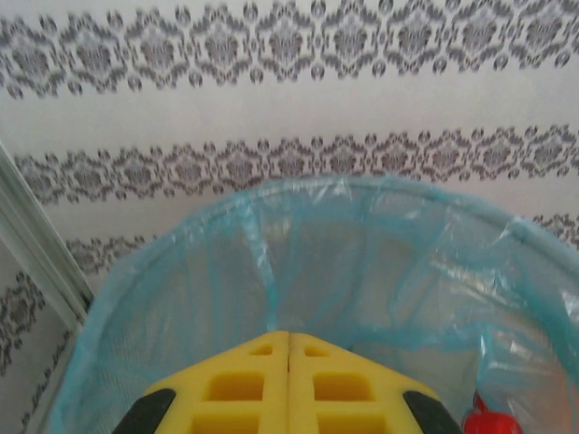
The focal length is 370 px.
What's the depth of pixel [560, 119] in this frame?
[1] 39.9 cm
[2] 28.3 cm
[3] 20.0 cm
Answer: 1
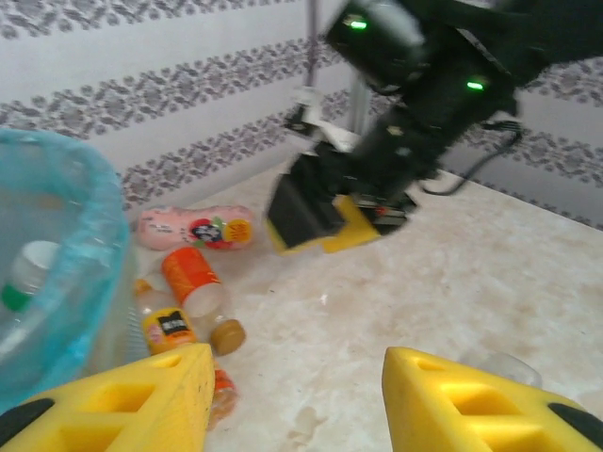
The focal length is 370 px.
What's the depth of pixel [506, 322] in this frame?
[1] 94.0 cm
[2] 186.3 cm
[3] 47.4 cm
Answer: 3
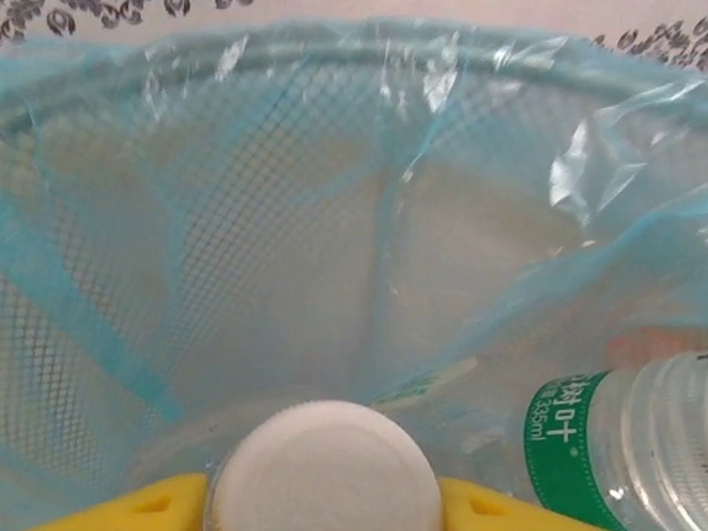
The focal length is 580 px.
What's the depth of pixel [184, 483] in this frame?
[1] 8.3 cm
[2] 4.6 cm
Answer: 1
